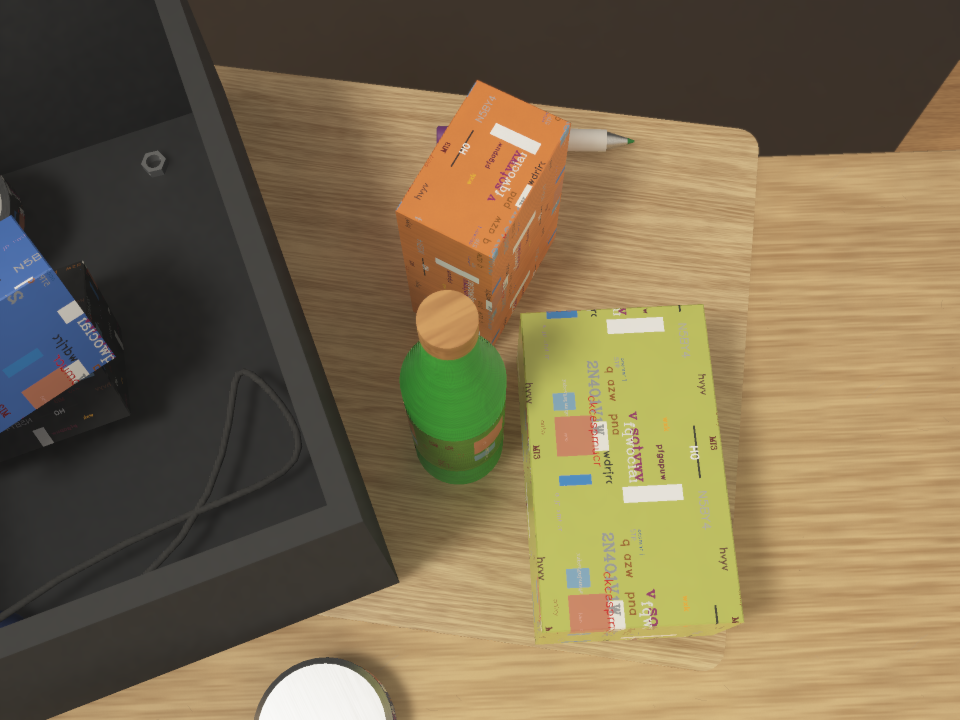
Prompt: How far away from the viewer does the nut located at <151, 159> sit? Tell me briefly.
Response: 31 in from the camera.

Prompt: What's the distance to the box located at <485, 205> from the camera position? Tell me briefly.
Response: Looks like 24 in.

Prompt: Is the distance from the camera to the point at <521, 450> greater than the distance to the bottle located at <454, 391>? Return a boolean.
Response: True

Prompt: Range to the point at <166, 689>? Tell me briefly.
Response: Close to 27 in.

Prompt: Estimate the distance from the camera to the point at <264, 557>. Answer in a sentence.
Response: The camera is 19 in from the point at <264, 557>.

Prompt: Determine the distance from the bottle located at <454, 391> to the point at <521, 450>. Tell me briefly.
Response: Somewhere around 7 in.

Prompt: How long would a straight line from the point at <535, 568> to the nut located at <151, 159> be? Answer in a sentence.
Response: The distance is about 17 in.

